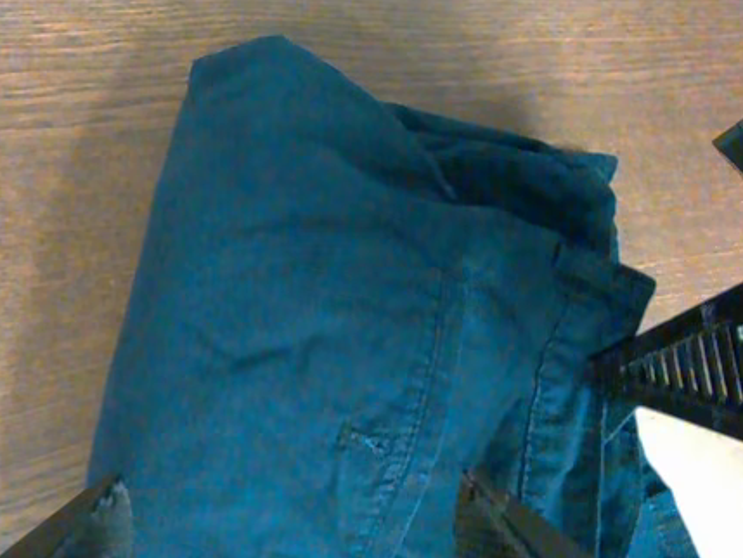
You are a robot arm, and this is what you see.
In the approach direction, what's the distance between the fingertips and the blue fabric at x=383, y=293 in inches? Answer in JSON.
=> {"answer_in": 6.0}
teleop check: sideways distance from claw to the blue fabric in inches? Answer in JSON. Count left as positive.
=> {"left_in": -1.5}
